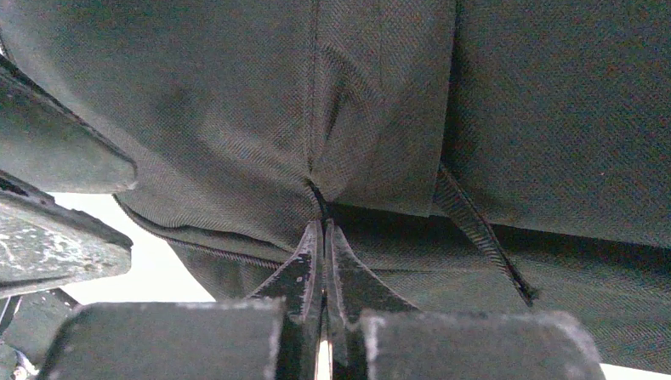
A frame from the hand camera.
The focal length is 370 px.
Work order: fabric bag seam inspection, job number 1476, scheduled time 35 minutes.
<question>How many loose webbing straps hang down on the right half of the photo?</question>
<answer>Just one</answer>
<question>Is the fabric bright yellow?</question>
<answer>No, the fabric is dark grey or black.</answer>
<question>Which is the more distant of the spot at (232, 148) and the spot at (510, 201)?</question>
<answer>The spot at (232, 148)</answer>
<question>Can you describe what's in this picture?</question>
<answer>A close-up of dark grey woven fabric with seams, a zipper-like edge and a short strap, with pointed gripper tips touching it at the bottom centre.</answer>
<question>Report the depth value at the thin webbing strap seen at (484, 236). Measure in meters.</question>
<answer>0.116 m</answer>
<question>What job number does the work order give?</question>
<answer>The job number is 1476.</answer>
<question>How far off is the spot at (482, 79) from whoever took this picture (meters)?</question>
<answer>0.110 m</answer>
